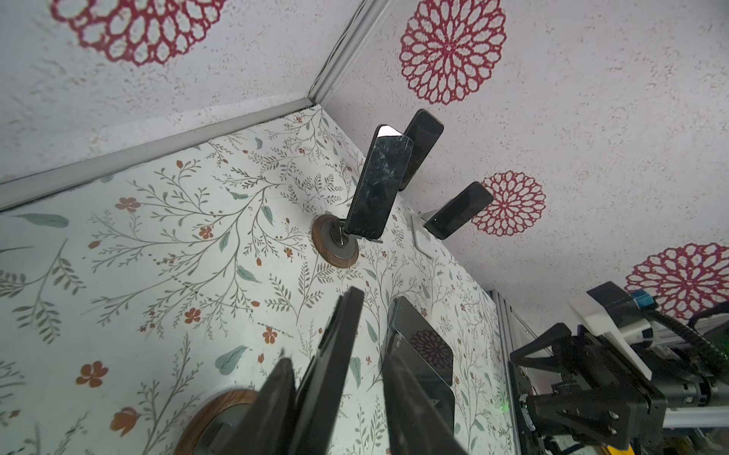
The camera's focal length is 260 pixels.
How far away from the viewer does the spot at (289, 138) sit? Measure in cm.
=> 49.2
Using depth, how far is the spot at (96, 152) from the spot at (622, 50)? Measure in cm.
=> 82.1
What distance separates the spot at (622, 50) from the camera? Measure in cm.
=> 45.5
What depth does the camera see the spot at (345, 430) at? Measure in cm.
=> 28.4
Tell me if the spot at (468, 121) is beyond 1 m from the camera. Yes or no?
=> No.
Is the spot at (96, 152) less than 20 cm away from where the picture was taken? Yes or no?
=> No.
